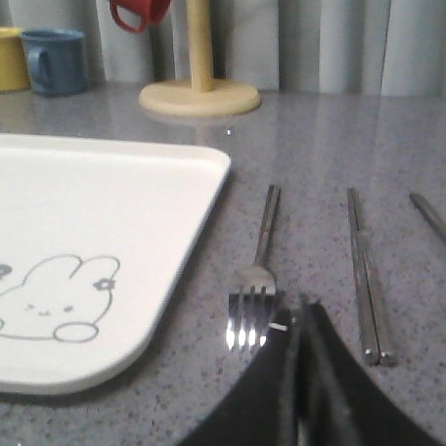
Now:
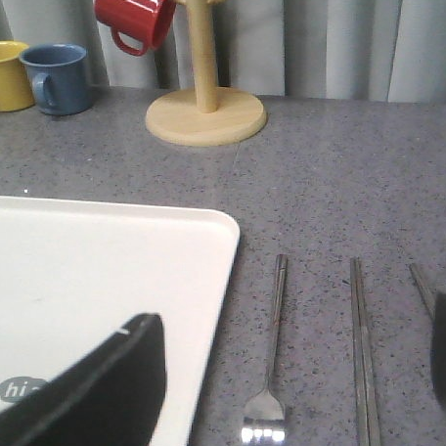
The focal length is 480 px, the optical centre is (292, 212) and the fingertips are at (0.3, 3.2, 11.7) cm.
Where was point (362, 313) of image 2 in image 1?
[360, 222]
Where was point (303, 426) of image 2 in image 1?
[297, 305]
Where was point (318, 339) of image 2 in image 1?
[313, 243]
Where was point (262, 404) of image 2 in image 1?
[250, 275]
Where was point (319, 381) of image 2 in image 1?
[315, 273]
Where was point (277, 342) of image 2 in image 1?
[268, 242]
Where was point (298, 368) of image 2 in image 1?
[292, 262]
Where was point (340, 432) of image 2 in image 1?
[339, 310]
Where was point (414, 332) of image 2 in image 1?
[417, 240]
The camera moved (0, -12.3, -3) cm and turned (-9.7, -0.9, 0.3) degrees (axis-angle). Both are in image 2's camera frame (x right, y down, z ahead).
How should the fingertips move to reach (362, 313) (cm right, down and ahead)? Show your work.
In image 1: (360, 222)
Lens distortion: small
Without the rotation = (360, 222) rotated by (9.7, 0.9, -0.3) degrees = (368, 140)
Disparity in y = 140 - 313 = -173 px
Pixels from centre = 140 - 212 = -72 px
Depth = (focal length * move down - pixels from centre * move ahead) / disparity = (480 * (-12.3) - (-72) * (-3)) / (-173) = (-5904 - 216) / (-173) = -6120 / (-173) = 35.4 cm
Right of the camera = (x - centre x) * depth / focal length = (362 - 292) * 35.4 / 480 = 5.2 cm
Down from the camera = (y - centre y) * depth / focal length = (313 - 212) * 35.4 / 480 = 7.4 cm
Offset = (right, down, depth) - fingertips = (5.2, 7.4, 35.4) - (0.3, 3.2, 11.7) = (4.9, 4.2, 23.7) cm
Would the fingertips close on that exact spot? no
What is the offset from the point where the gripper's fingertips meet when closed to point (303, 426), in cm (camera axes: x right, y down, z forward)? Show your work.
In image 1: (297, 305)
Lens distortion: small
Without the rotation = (297, 305) rotated by (9.7, 0.9, -0.3) degrees = (305, 223)
Disparity in y = 223 - 426 = -203 px
Pixels from centre = 223 - 212 = 11 px
Depth = (focal length * move down - pixels from centre * move ahead) / disparity = (480 * (-12.3) - 11 * (-3)) / (-203) = (-5904 - (-33)) / (-203) = -5871 / (-203) = 28.9 cm
Right of the camera = (x - centre x) * depth / focal length = (303 - 292) * 28.9 / 480 = 0.7 cm
Down from the camera = (y - centre y) * depth / focal length = (426 - 212) * 28.9 / 480 = 12.9 cm
Offset = (right, down, depth) - fingertips = (0.7, 12.9, 28.9) - (0.3, 3.2, 11.7) = (0.4, 9.7, 17.2) cm
Would the fingertips close on that exact spot? no
